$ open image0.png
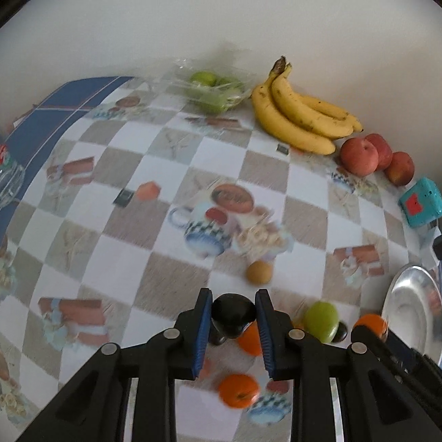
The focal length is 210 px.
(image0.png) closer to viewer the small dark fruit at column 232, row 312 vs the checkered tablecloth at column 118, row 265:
the small dark fruit
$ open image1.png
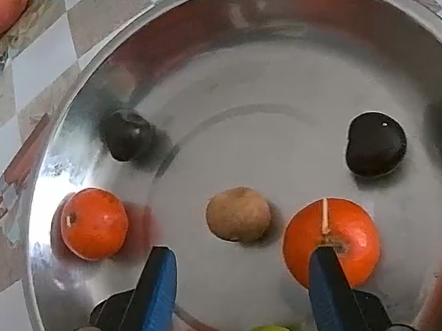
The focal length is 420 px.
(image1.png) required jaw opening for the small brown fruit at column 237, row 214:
29 millimeters
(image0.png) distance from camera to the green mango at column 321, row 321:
183 millimeters
